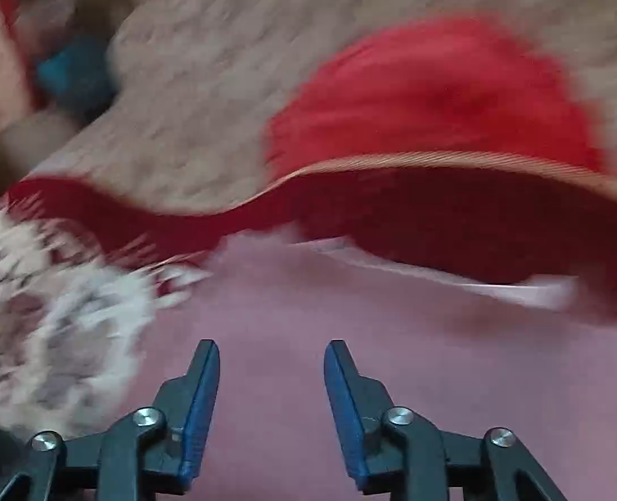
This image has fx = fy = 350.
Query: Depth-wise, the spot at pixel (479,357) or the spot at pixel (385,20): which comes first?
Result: the spot at pixel (479,357)
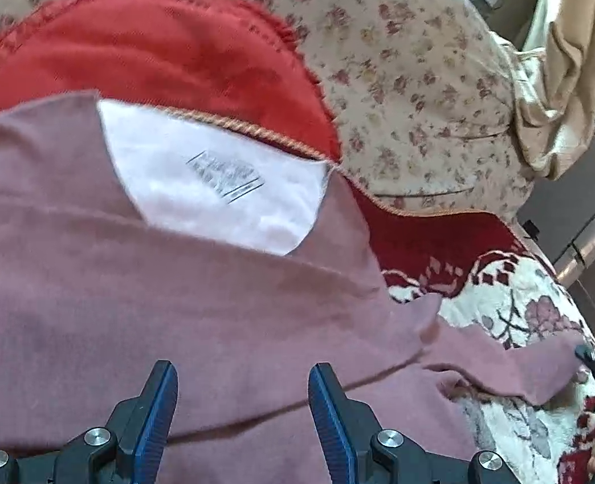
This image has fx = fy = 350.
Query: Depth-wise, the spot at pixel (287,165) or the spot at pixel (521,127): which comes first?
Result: the spot at pixel (287,165)
